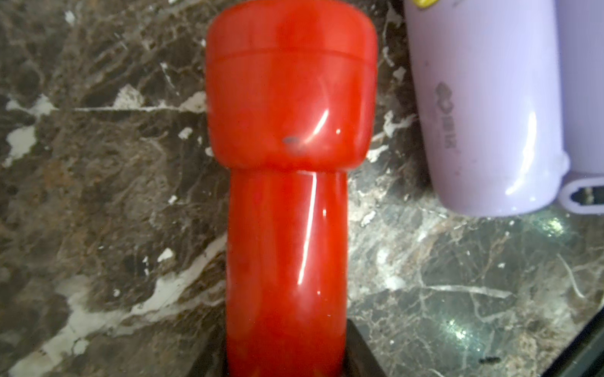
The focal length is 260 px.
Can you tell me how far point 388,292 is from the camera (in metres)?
0.11

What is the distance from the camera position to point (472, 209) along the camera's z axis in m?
0.09

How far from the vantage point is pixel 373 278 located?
4.30 inches

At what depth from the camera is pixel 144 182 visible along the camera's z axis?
86 mm

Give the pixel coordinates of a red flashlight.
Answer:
[287, 120]

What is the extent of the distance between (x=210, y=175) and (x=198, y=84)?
3.0 centimetres

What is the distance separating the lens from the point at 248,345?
2.55 inches

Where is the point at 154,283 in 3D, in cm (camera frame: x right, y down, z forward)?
(-5.4, 3.2, 8.8)

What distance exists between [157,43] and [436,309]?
14.9 cm

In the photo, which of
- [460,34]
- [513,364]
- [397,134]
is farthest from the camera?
[513,364]

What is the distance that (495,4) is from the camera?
7.3cm

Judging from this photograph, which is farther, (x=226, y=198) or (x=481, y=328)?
(x=481, y=328)

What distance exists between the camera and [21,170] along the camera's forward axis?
0.250 feet

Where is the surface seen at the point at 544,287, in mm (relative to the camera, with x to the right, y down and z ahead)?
(115, 44, 131)

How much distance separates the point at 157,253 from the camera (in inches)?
3.47

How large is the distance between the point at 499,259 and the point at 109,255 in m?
0.16

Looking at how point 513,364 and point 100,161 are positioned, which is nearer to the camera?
point 100,161

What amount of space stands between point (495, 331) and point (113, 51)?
0.19 meters
